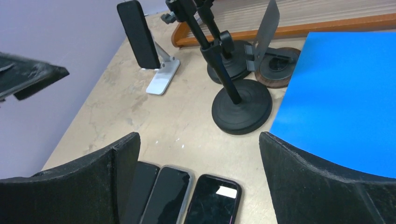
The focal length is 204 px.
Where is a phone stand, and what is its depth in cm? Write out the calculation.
Location: (163, 77)
Edges: (160, 95), (166, 53)
Size in pixels = sqrt((166 - 160)^2 + (95 - 53)^2) = 42 px
Real size ≈ 11.2 cm
Depth = focal length * real size / size in pixels = 204 * 11.2 / 42 = 54.4 cm
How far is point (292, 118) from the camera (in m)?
0.32
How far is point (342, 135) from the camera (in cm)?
27.2
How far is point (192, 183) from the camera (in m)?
0.34
